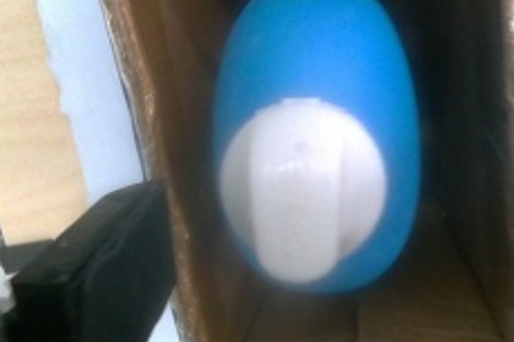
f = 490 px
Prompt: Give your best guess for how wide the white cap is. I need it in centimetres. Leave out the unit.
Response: 3

